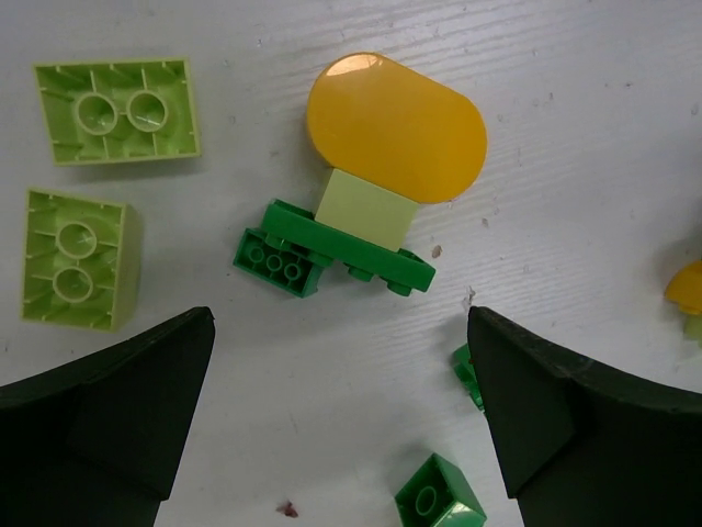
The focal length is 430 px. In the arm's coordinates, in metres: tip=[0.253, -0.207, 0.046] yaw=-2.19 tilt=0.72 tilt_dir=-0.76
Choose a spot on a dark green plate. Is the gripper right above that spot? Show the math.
Dark green plate: at (329, 258)
Spot straight below the gripper: (330, 293)
Offset right in the image: about -0.002 m
Offset up in the image: about 0.020 m
Image right, in the arm's axes = (cos(yaw), sin(yaw)) = (cos(-2.19), sin(-2.19)) = (-0.580, -0.814)
Image up, in the arm's axes = (-sin(yaw), cos(yaw)) = (0.814, -0.580)
Move = offset right * image right + offset up * image up = -0.002 * (-0.580, -0.814) + 0.020 * (0.814, -0.580) = (0.017, -0.010) m
New position = tip + move = (0.253, -0.207) + (0.017, -0.010) = (0.270, -0.217) m
Length of the move = sqrt(0.017^2 + (-0.010)^2) = 0.01972 m
Lined up (within 0.02 m)? 0.01972 < 0.02, so yes
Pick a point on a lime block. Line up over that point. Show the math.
Lime block: at (368, 209)
Spot straight below the gripper: (330, 293)
Offset right in the image: about 0.011 m
Offset up in the image: about 0.036 m
Image right, in the arm's axes = (cos(yaw), sin(yaw)) = (cos(-2.19), sin(-2.19)) = (-0.580, -0.814)
Image up, in the arm's axes = (-sin(yaw), cos(yaw)) = (0.814, -0.580)
Move = offset right * image right + offset up * image up = 0.011 * (-0.580, -0.814) + 0.036 * (0.814, -0.580) = (0.023, -0.030) m
New position = tip + move = (0.253, -0.207) + (0.023, -0.030) = (0.276, -0.237) m
Length of the move = sqrt(0.023^2 + (-0.030)^2) = 0.038 m
Lined up before moving (within 0.02 m)? 0.038 >= 0.02, so no
